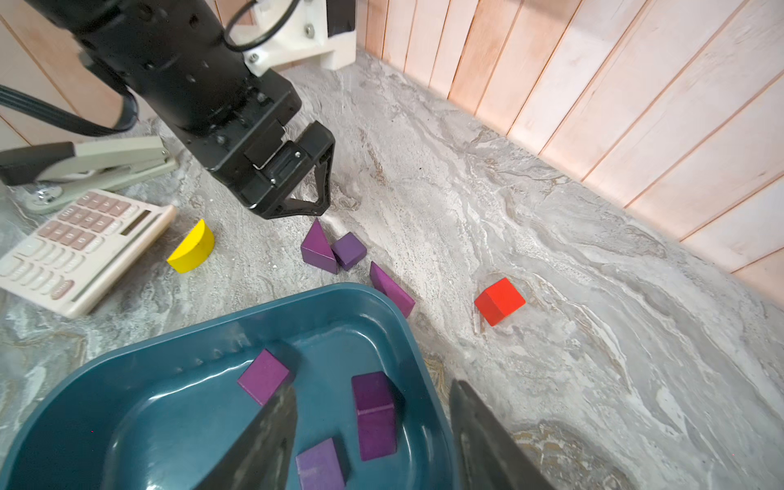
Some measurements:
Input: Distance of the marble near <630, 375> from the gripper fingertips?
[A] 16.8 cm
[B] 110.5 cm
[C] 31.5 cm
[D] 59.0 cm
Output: [C] 31.5 cm
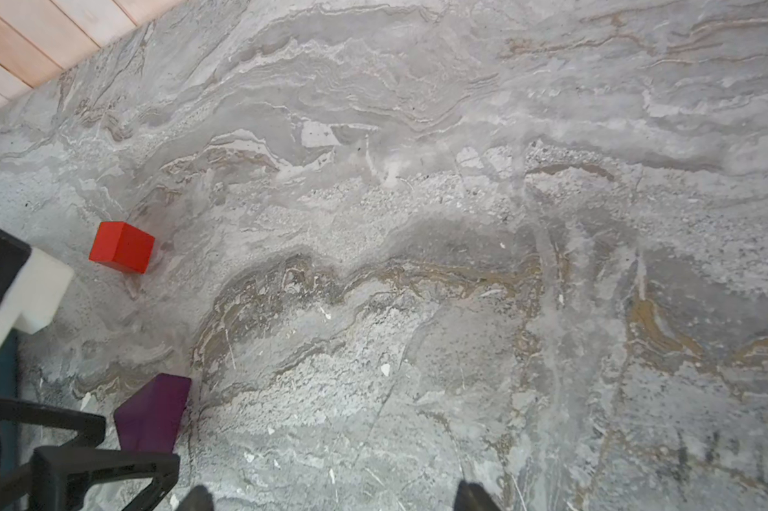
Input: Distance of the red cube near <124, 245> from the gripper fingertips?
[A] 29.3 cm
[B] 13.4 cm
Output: [A] 29.3 cm
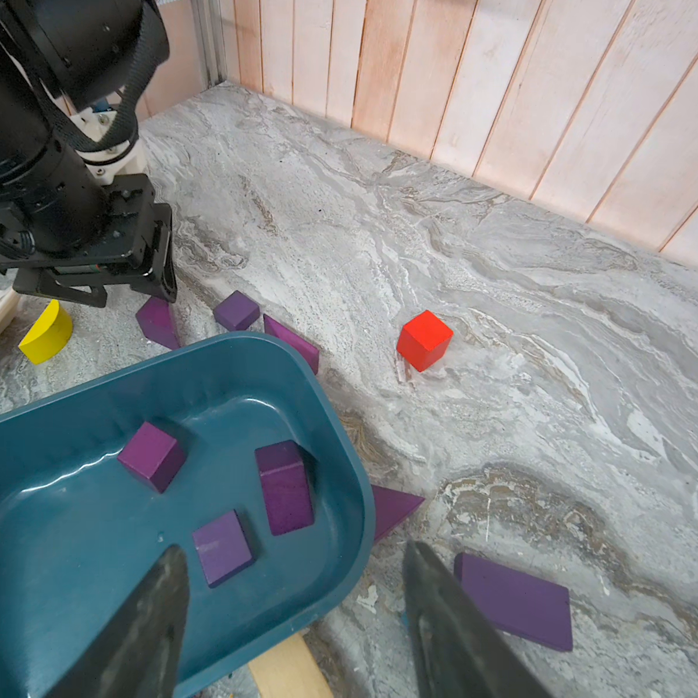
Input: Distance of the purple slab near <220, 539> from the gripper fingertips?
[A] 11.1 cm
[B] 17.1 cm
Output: [B] 17.1 cm
